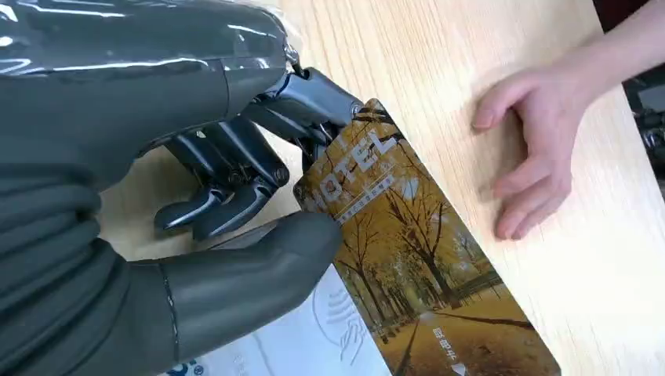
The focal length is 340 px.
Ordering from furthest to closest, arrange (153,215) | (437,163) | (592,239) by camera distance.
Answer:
(592,239)
(437,163)
(153,215)

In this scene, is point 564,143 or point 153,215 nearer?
point 153,215

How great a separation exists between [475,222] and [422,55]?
0.429ft

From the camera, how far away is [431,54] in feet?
0.829

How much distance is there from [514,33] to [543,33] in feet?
0.165

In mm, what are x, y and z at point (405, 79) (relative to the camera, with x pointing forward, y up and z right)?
(234, 77, 47)

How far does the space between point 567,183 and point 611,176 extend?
15.2cm

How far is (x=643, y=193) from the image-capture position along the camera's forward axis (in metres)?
0.390

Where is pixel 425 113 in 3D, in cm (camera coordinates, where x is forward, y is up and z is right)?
(24.1, 5.5, 6.2)

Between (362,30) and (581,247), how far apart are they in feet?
0.941

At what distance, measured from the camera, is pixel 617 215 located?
1.173 feet

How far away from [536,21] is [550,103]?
12.8 cm

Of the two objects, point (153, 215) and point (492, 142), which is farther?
point (492, 142)

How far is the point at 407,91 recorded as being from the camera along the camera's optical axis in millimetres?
233

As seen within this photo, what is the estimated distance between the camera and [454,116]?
0.257 metres

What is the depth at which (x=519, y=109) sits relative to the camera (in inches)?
10.82

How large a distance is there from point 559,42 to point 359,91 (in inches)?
10.92

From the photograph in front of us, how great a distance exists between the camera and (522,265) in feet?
0.895

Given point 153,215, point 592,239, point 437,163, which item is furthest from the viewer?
point 592,239

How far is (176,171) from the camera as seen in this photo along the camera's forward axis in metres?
0.159

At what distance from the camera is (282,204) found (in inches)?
7.22

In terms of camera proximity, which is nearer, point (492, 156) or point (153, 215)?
point (153, 215)

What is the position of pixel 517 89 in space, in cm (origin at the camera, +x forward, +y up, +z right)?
(26.5, 8.0, 14.2)
